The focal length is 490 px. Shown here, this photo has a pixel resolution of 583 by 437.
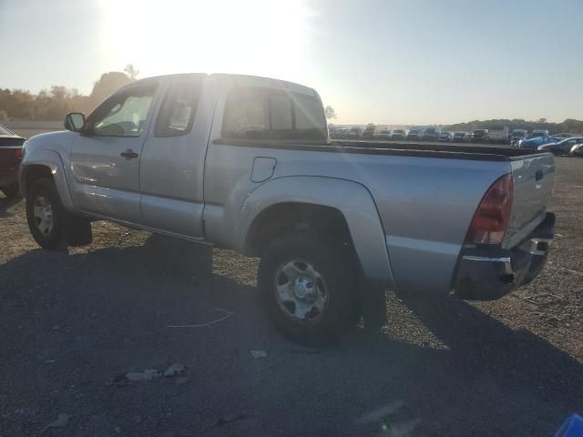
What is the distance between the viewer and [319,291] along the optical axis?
3.70m

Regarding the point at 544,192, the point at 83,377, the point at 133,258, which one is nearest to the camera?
the point at 83,377

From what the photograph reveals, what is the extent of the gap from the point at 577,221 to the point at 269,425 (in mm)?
8732

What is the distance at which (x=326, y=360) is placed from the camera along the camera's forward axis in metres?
3.65

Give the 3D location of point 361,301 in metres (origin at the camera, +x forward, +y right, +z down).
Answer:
(3.74, 0.53, 0.63)

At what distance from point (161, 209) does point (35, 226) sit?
8.25 feet

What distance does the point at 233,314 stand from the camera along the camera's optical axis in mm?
4473

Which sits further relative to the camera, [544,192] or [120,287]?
[120,287]

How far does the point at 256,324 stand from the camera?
4.26 meters

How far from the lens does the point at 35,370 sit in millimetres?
3348

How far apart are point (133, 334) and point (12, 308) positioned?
129 centimetres

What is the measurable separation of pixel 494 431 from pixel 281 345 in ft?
5.36

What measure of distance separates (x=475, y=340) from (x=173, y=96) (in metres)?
3.54

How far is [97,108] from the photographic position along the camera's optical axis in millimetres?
5469

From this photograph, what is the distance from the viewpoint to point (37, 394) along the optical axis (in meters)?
3.05

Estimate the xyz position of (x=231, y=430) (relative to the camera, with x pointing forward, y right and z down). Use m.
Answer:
(2.78, -0.34, 1.19)

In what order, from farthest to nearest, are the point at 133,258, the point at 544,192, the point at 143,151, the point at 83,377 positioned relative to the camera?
the point at 133,258, the point at 143,151, the point at 544,192, the point at 83,377

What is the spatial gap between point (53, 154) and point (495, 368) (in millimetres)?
5225

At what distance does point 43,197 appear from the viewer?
612 centimetres

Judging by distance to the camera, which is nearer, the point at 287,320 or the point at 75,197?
the point at 287,320

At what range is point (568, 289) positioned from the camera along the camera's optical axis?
532 cm

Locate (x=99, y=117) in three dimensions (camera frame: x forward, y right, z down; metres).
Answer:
(5.49, -2.13, -1.12)

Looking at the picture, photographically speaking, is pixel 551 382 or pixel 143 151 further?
pixel 143 151
